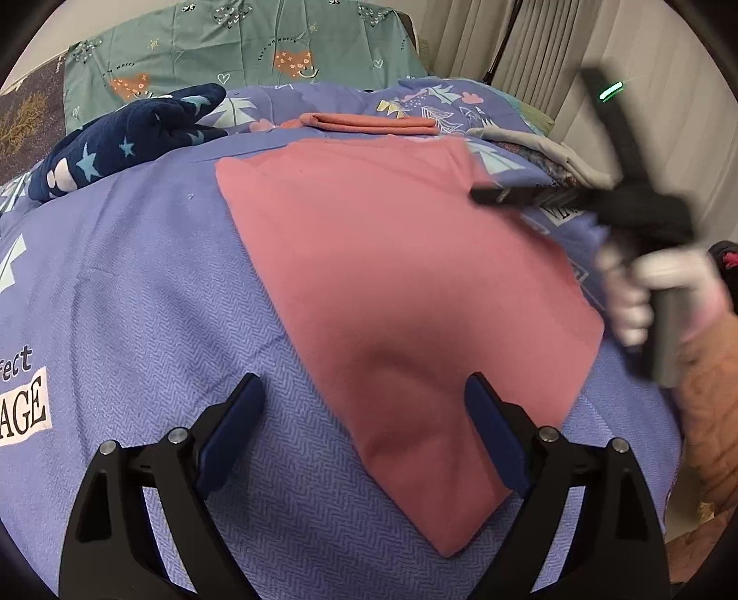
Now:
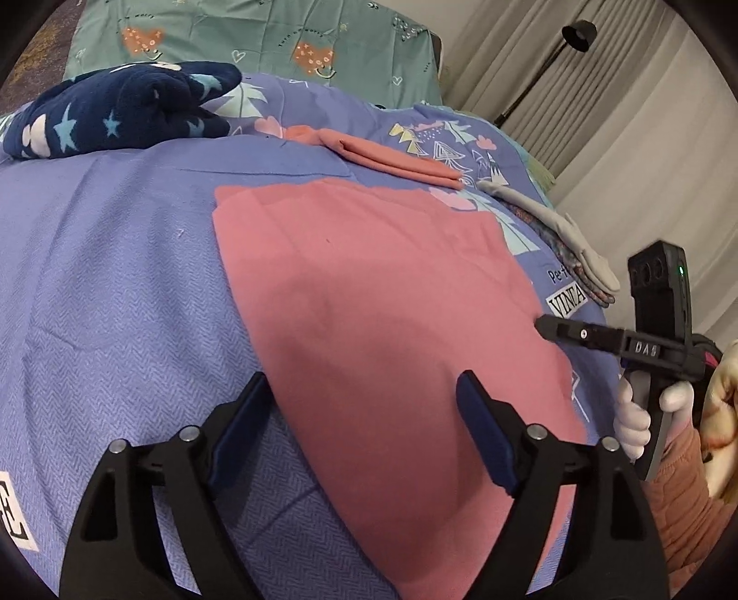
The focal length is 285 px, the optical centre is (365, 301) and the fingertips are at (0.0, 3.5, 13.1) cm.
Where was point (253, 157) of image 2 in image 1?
[244, 143]
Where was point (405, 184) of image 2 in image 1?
[378, 136]
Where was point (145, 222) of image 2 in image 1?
[165, 195]
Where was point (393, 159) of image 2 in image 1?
[368, 121]
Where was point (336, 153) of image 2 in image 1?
[315, 127]
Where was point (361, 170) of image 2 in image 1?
[338, 134]
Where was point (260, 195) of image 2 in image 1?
[250, 163]
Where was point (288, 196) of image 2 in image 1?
[272, 157]
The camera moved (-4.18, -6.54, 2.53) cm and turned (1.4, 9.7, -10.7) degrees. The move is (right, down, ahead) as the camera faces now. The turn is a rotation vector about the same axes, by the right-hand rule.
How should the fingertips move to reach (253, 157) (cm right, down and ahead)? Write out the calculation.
Same point in image 1: (244, 143)
Lens distortion: too large to triangulate
Estimated depth ~ 21.0 cm
Right of the camera ~ -9.7 cm
Down from the camera ~ -12.5 cm
Offset = (right, down, depth) - fingertips = (-9.7, -12.5, 21.0) - (0.0, 3.5, 13.1) = (-9.7, -16.0, 7.9) cm
Would the fingertips close on that exact spot? no
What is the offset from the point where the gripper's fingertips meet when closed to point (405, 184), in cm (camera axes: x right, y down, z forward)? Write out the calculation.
Same point in image 1: (378, 136)
Lens distortion: too large to triangulate
Estimated depth ~ 29.4 cm
Right of the camera ~ 4.4 cm
Down from the camera ~ -12.8 cm
Offset = (right, down, depth) - fingertips = (4.4, -12.8, 29.4) - (0.0, 3.5, 13.1) = (4.4, -16.3, 16.3) cm
Would the fingertips close on that exact spot? no
